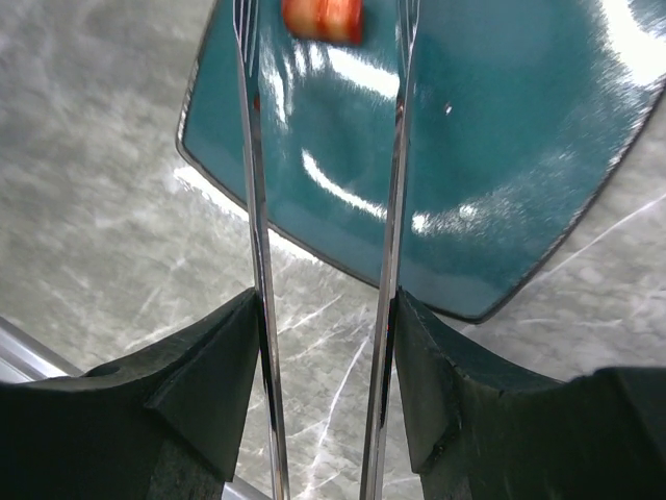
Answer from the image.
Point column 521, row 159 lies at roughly 6.9 in from the camera.
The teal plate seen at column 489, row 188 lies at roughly 7.1 in from the camera.
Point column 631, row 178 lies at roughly 7.2 in from the camera.
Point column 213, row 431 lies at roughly 3.7 in from the camera.
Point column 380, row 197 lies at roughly 7.5 in from the camera.
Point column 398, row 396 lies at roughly 8.6 in from the camera.
